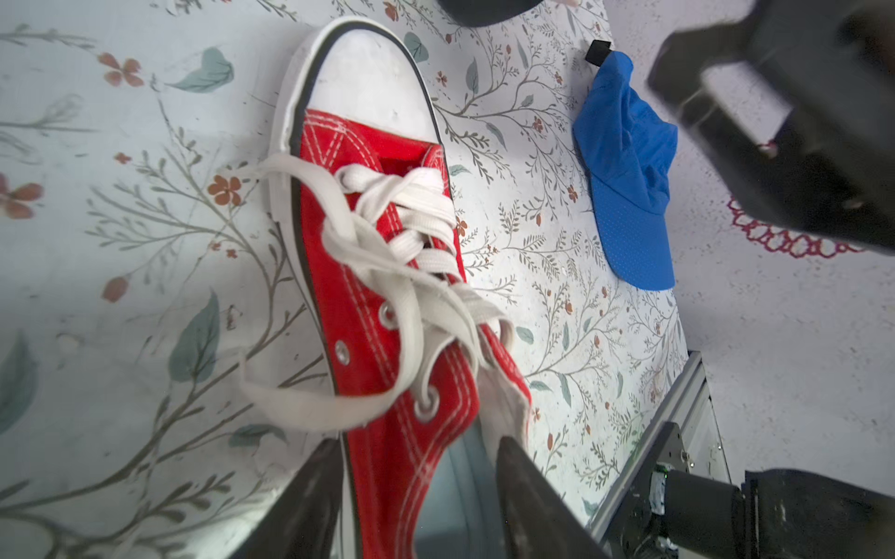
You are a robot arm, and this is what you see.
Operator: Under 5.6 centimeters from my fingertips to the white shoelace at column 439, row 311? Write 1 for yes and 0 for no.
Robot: 1
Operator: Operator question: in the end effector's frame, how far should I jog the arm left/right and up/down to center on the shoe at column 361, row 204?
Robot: left by 2.3 centimeters / up by 5.9 centimeters
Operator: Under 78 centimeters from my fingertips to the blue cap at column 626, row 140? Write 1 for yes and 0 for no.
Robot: 1
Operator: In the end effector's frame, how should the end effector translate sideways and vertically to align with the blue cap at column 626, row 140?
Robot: right by 21.1 centimeters / up by 5.9 centimeters
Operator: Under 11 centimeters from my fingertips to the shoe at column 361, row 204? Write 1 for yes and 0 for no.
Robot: 1
